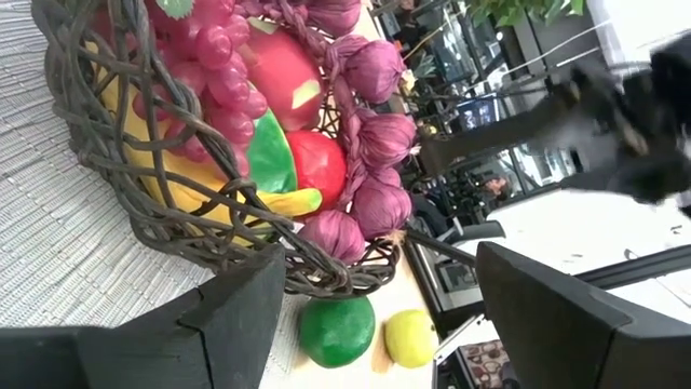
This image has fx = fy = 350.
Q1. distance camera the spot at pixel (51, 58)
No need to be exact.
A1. 6 inches

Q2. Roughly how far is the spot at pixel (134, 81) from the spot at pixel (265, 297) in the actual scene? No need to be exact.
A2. 3 inches

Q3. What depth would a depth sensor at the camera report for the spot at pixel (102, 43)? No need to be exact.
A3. 5 inches

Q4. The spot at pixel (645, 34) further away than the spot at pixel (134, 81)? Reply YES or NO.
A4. YES

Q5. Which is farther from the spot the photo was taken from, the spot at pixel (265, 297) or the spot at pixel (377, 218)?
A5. the spot at pixel (377, 218)

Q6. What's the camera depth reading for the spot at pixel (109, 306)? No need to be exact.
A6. 7 inches

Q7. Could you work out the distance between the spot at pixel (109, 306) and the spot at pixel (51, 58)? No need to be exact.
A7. 5 inches

